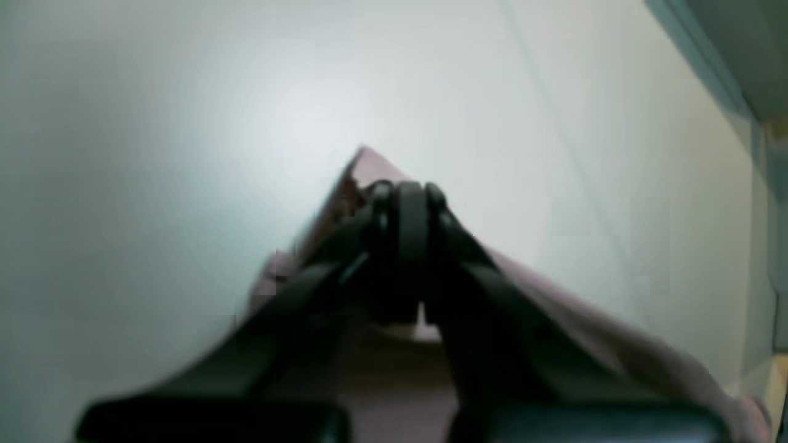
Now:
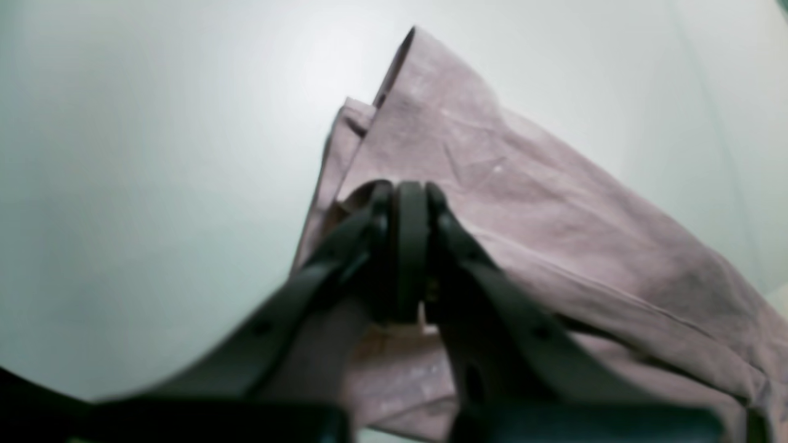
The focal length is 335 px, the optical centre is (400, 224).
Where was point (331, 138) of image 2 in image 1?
[258, 284]
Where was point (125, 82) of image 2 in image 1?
[75, 242]
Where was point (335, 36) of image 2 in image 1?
[273, 195]
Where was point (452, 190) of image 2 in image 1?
hidden
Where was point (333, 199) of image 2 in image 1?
hidden
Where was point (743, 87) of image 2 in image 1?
[645, 215]
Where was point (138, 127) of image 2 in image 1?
[80, 282]
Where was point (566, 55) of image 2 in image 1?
[480, 199]
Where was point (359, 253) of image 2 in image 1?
on the gripper
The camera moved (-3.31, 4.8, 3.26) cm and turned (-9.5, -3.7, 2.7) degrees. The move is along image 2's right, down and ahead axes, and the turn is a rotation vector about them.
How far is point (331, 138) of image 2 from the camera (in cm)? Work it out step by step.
Match in image 1: (258, 284)
Lens distortion: small
Corrected for the turn = (258, 284) rotated by (9.5, 3.7, -2.7) degrees = (287, 233)
Parallax in y = 233 − 138 = 95 px
Pixels from centre = 233 − 224 = 9 px
Depth = (focal length × move down − pixels from centre × move ahead) ÷ parallax = (335 × 4.8 − 9 × 3.26) ÷ 95 = (1608 − 29.34) ÷ 95 = 1578.66 ÷ 95 = 16.6 cm
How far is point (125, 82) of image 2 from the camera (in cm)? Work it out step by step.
Match in image 1: (75, 242)
Lens distortion: small
Corrected for the turn = (75, 242) rotated by (9.5, 3.7, -2.7) degrees = (114, 201)
Parallax in y = 201 − 82 = 119 px
Pixels from centre = 201 − 224 = -23 px
Depth = (focal length × move down − pixels from centre × move ahead) ÷ parallax = (335 × 4.8 − (-23) × 3.26) ÷ 119 = (1608 − (-74.98)) ÷ 119 = 1682.98 ÷ 119 = 14.1 cm
